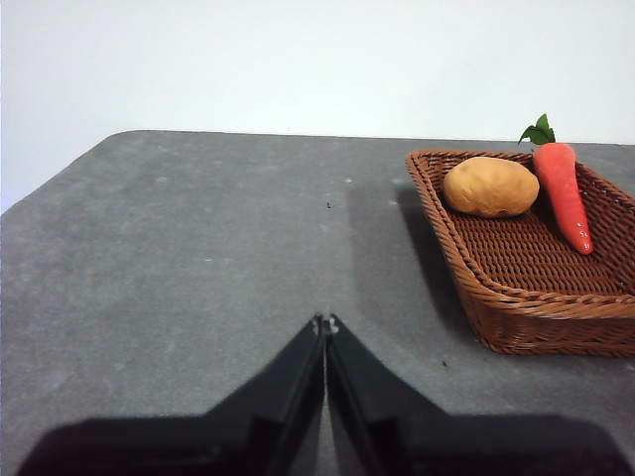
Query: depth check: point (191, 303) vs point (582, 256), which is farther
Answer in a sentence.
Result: Between point (191, 303) and point (582, 256), the object deeper in the scene is point (582, 256).
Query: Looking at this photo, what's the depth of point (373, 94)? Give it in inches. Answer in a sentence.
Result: In this image, the depth of point (373, 94) is roughly 28.9 inches.
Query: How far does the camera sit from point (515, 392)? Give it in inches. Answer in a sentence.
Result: Point (515, 392) appears at a camera distance of 11.3 inches.
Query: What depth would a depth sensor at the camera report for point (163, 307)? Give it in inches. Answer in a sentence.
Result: Along the camera's viewing axis, point (163, 307) is 13.6 inches out.
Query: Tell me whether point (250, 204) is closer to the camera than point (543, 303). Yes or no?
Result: no
